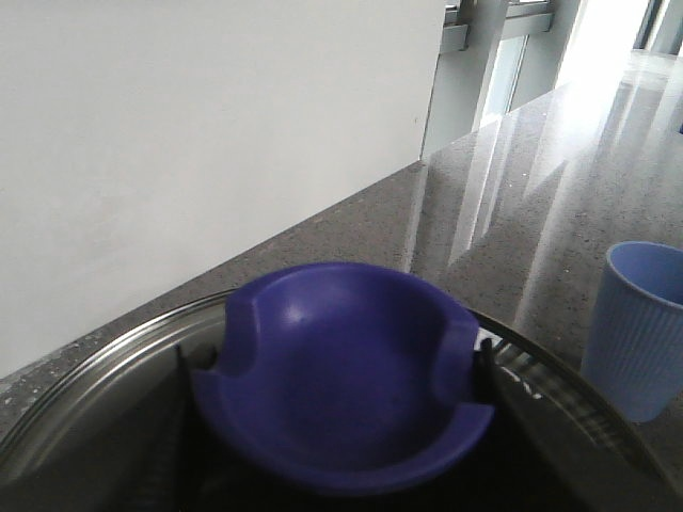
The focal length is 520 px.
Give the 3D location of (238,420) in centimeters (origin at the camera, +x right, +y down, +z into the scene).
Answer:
(-1.9, 3.3, 9.5)

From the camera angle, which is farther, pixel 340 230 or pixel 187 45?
pixel 340 230

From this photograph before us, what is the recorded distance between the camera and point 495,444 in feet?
0.359

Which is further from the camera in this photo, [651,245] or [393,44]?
[393,44]

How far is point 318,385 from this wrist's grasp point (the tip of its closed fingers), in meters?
0.006

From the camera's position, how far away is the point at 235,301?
0.385ft

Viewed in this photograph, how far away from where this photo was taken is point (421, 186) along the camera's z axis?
2.299 ft

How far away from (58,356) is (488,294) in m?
0.360

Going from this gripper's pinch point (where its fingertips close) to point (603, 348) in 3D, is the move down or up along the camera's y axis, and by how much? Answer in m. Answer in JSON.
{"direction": "down", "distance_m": 0.045}

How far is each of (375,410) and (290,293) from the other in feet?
0.109

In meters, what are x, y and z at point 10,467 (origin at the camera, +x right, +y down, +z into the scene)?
(-0.042, 0.029, 0.067)

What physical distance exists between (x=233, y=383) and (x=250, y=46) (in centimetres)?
34.3

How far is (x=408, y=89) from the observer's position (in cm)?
65.5

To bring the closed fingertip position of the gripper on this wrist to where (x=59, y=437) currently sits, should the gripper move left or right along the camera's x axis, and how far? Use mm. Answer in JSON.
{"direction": "left", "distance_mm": 39}

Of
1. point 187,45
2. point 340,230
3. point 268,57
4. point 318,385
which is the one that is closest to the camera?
point 318,385

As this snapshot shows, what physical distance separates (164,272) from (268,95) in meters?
0.165

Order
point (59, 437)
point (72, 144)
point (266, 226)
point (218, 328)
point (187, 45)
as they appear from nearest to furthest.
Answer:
point (59, 437), point (218, 328), point (72, 144), point (187, 45), point (266, 226)

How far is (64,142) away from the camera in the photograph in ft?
0.997

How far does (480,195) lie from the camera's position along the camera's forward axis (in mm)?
699

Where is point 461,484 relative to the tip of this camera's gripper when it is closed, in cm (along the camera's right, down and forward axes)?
(2.7, 2.2, 0.1)

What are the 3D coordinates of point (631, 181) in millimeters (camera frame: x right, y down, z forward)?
(439, -80, 807)

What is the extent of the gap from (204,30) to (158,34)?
0.037m

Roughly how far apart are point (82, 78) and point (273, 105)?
17.2cm

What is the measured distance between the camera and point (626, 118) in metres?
1.145

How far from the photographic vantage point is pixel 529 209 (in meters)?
0.679

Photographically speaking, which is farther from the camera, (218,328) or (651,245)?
(651,245)

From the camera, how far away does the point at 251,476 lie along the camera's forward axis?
12.9cm
